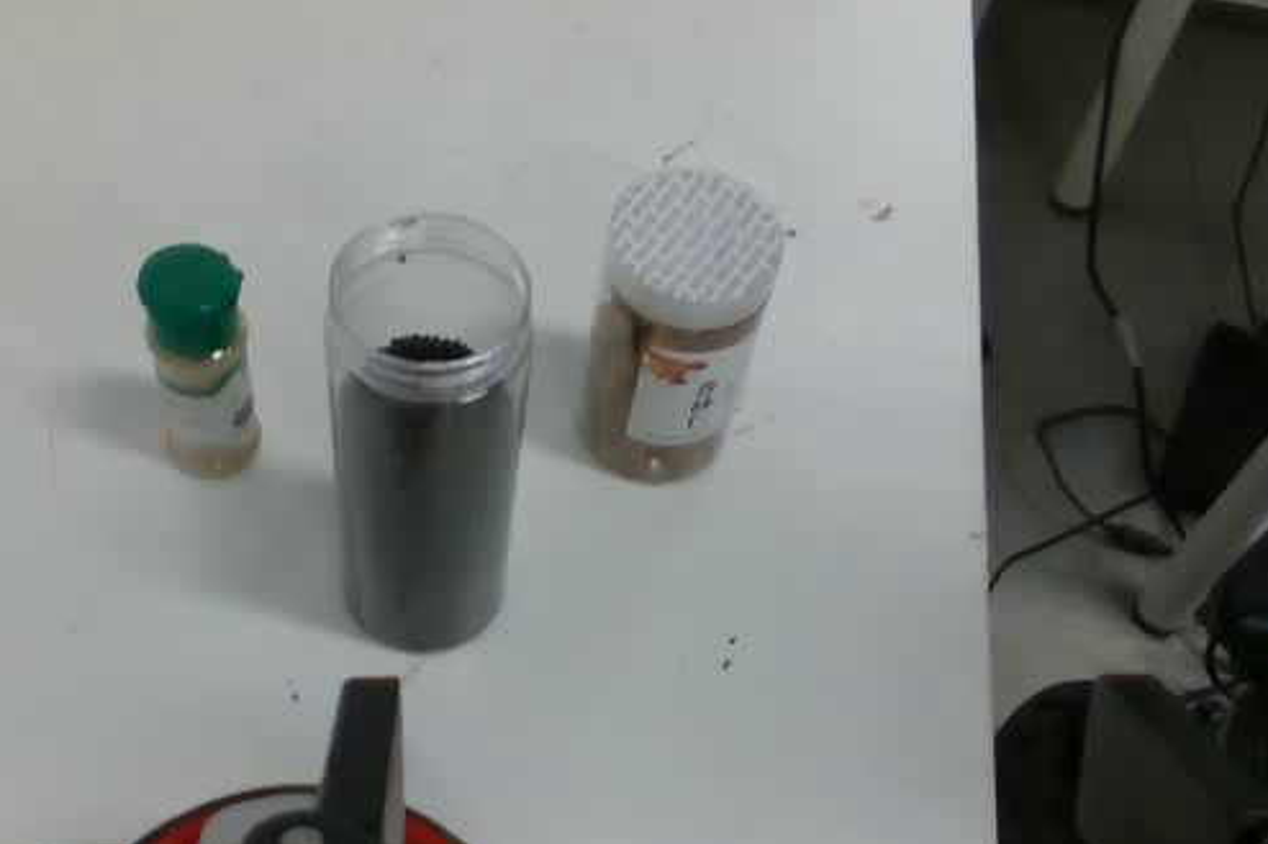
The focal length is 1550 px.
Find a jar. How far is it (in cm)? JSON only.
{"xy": [696, 242], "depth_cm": 55.7}
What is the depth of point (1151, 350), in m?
1.378
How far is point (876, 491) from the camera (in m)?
0.644
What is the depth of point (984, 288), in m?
1.428
